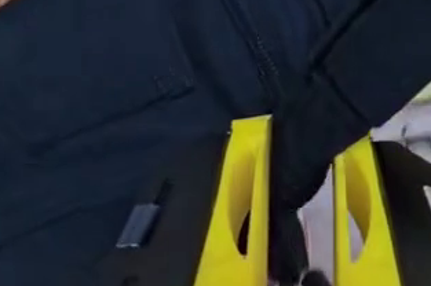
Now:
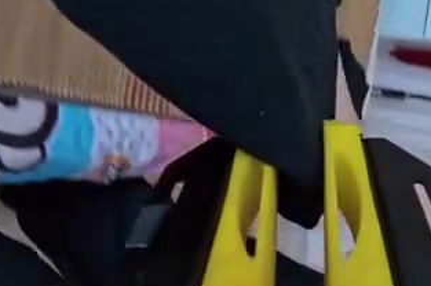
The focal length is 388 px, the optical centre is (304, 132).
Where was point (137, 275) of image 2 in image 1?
on the gripper
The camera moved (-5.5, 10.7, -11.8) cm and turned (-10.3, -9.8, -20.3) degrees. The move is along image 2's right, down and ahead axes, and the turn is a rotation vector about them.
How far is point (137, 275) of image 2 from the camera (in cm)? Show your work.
Same point in image 1: it moves with the camera, so can't triangulate
Depth by eye ≈ 7.3 cm
